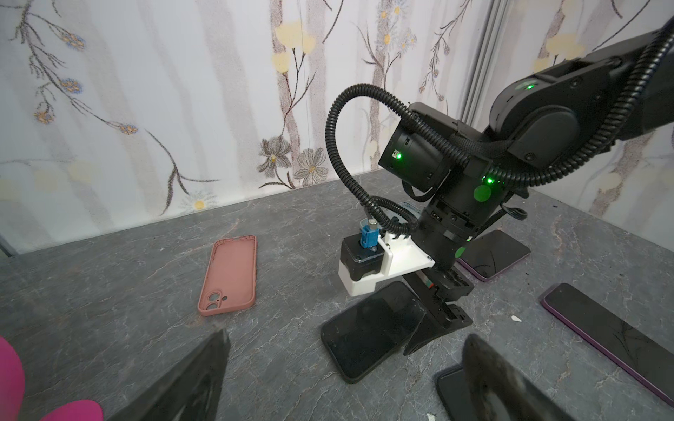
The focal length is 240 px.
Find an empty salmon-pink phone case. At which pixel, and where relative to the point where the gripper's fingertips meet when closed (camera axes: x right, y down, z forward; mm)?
[229,274], offset (-187, 51, 288)

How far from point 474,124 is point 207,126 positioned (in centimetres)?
84.7

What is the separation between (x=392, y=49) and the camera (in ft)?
2.063

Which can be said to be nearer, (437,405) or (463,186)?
(463,186)

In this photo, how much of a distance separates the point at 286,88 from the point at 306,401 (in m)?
0.547

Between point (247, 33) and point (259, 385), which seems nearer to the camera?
point (259, 385)

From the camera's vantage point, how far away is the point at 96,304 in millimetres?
337

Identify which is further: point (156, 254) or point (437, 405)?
point (156, 254)

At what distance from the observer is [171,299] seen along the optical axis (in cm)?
34.7

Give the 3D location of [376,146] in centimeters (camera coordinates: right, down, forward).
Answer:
(9.9, -18.0, 74.0)

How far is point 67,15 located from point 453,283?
63.1 centimetres

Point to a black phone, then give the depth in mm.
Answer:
[368, 332], 309 mm

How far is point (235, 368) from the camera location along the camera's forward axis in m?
0.277

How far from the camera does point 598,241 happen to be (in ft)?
1.576

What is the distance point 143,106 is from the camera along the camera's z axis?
434 millimetres

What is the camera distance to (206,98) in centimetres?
47.7

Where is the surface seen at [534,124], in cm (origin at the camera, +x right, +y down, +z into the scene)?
(13.7, -5.6, 17.0)

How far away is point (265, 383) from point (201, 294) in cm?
15.8

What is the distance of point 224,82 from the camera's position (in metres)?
0.480
